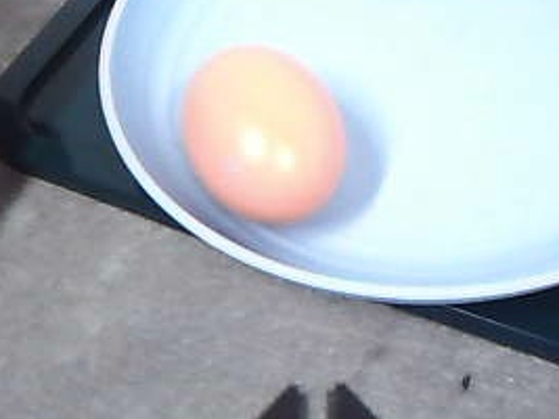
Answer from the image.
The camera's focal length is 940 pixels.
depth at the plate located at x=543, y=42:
30.4 centimeters
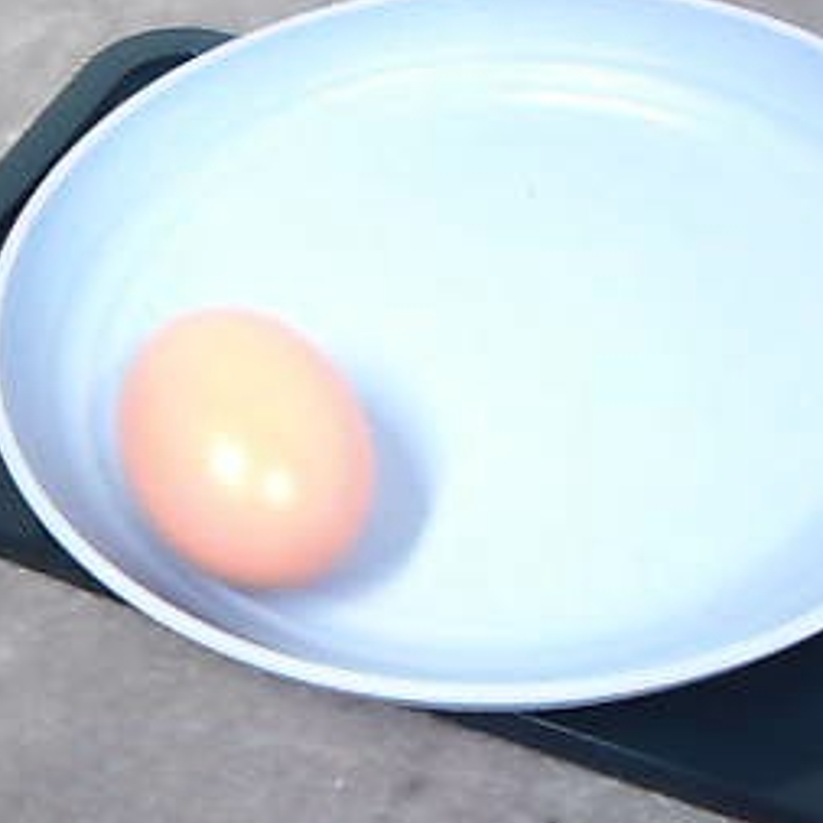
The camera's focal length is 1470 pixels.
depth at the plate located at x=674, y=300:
30.5 centimeters
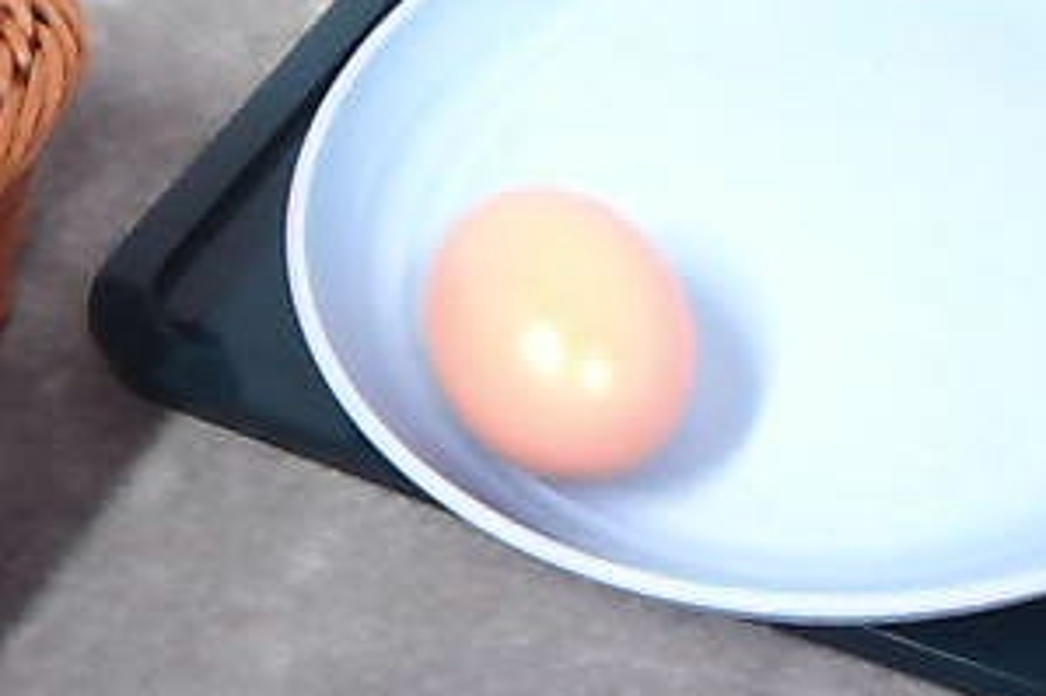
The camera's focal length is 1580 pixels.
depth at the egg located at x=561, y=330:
24.8 centimeters
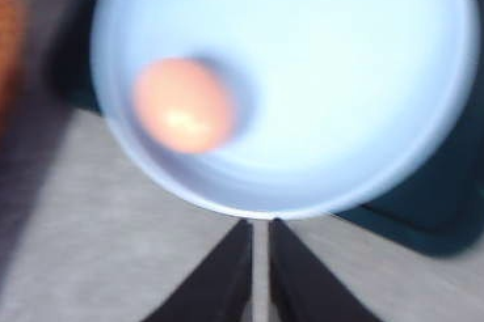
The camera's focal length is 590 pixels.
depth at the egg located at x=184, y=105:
29.5 centimeters
